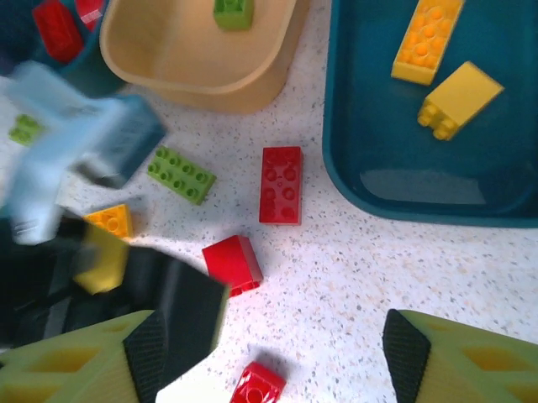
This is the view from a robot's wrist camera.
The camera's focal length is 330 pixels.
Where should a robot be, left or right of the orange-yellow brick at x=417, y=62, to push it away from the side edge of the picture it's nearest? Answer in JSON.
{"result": "right"}
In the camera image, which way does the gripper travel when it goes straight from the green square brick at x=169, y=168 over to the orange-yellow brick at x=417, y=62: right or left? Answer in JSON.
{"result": "right"}
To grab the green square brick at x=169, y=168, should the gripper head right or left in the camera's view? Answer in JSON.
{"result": "left"}
